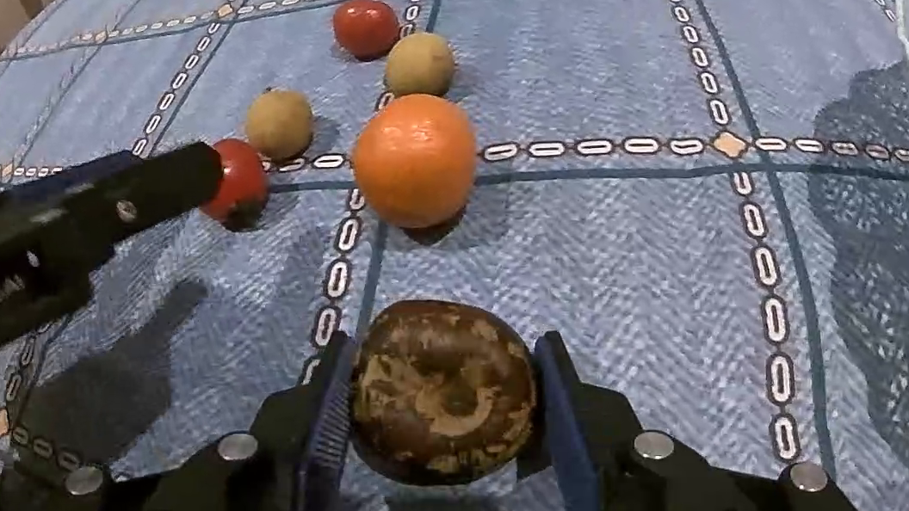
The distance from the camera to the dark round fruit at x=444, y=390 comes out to 4 inches.
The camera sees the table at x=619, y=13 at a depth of 8 inches.
